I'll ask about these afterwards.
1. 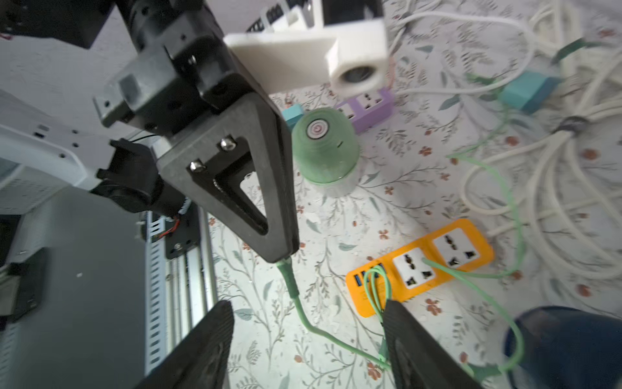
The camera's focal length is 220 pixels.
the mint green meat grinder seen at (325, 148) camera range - 25.2 cm
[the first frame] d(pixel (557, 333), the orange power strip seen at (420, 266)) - 10.8 cm
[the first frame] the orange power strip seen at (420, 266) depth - 24.7 cm
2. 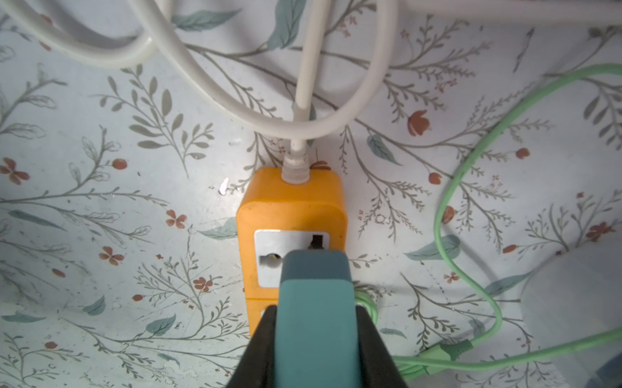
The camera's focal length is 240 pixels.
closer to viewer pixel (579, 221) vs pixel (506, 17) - pixel (506, 17)
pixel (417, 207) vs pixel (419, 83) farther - pixel (417, 207)
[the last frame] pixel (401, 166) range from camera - 12.4 cm
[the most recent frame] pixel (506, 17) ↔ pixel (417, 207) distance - 8.8 cm
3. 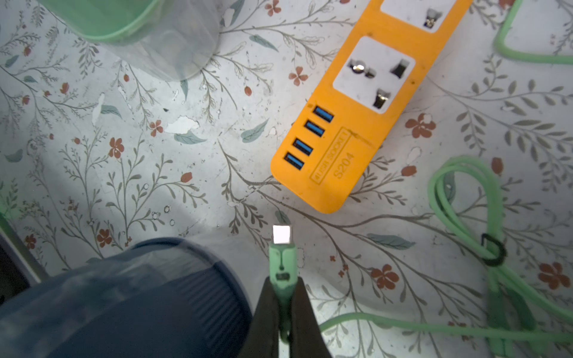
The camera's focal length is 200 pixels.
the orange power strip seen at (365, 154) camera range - 11.2 cm
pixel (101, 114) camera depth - 19.7 cm
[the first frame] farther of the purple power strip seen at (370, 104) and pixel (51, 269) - pixel (51, 269)
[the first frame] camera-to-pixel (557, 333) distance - 14.8 cm
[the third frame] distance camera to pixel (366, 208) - 13.8 cm
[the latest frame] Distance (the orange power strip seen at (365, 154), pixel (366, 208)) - 4.3 cm
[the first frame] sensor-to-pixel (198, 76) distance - 9.3 cm
